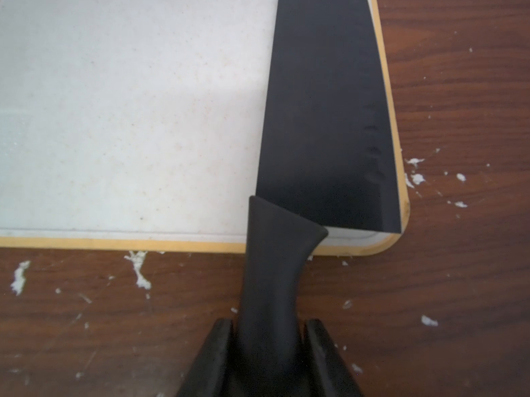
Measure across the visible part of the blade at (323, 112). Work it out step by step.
Actual span ≈ 6.9 cm
Edges: (265, 112), (388, 112)
Span in pixels = 388 - 265 = 123 px
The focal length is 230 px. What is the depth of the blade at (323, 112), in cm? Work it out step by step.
Depth = focal length * actual span / span in pixels = 230 * 6.9 / 123 = 12.9 cm
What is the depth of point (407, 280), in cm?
11.2
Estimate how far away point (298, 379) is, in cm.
6.3
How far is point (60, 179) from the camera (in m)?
0.124
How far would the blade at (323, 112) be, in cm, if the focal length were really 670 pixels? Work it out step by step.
Depth = focal length * actual span / span in pixels = 670 * 6.9 / 123 = 37.6 cm
